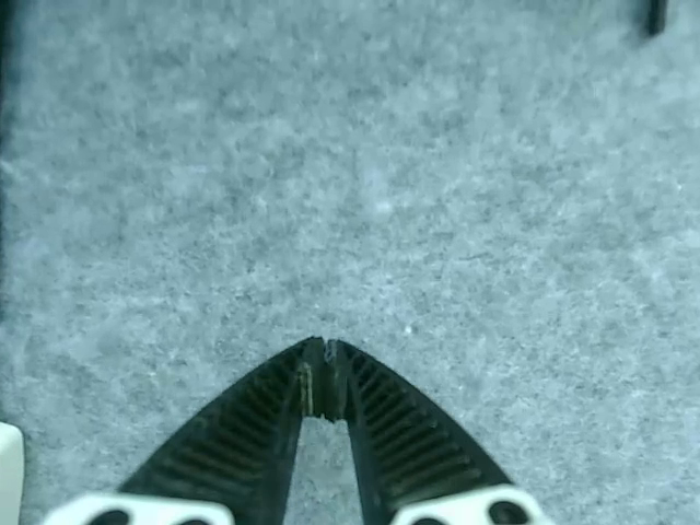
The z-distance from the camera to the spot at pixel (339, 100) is 12.4 centimeters.
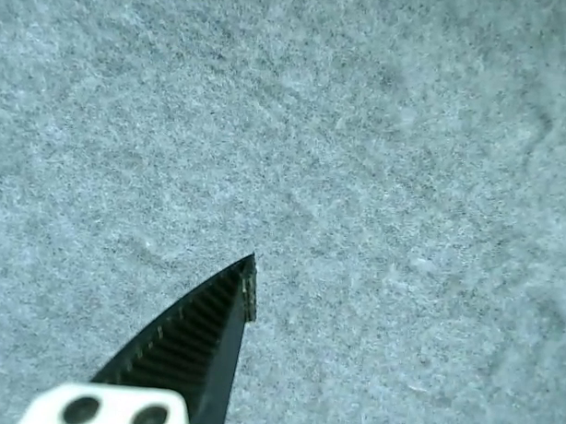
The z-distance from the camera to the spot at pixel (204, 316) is 10.4 centimeters.
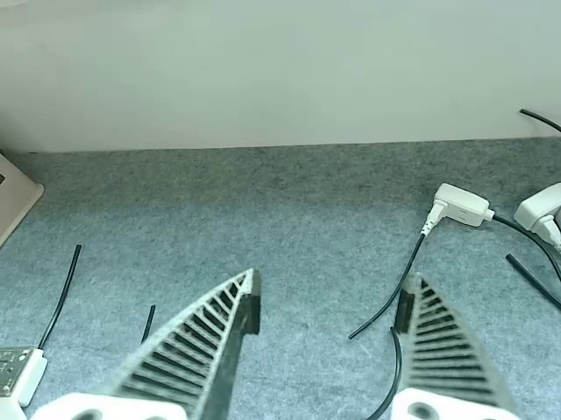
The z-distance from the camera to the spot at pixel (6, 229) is 56.6 centimeters.
